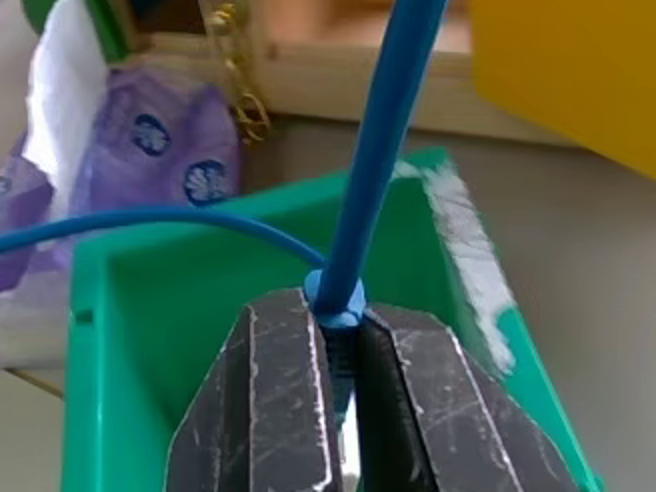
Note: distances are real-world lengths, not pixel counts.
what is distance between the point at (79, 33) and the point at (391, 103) 308 mm or so.
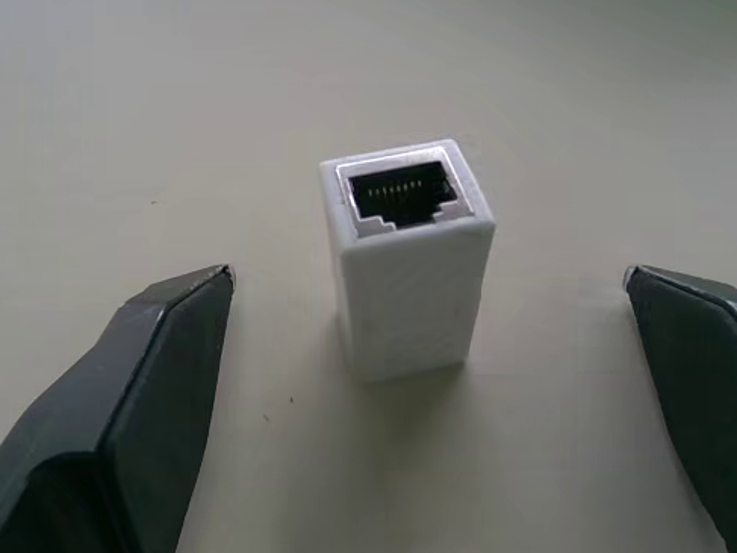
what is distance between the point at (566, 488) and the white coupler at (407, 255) 43 mm or so.
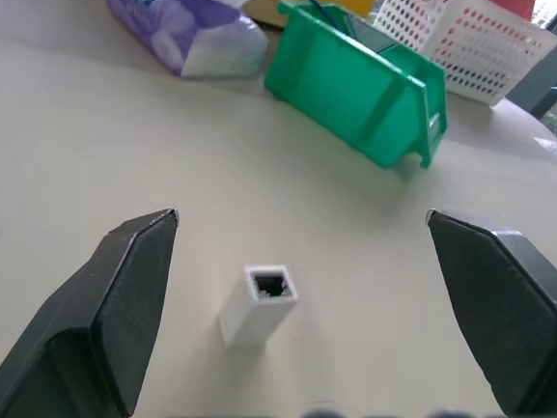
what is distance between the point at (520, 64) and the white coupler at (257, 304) 640 mm or so.
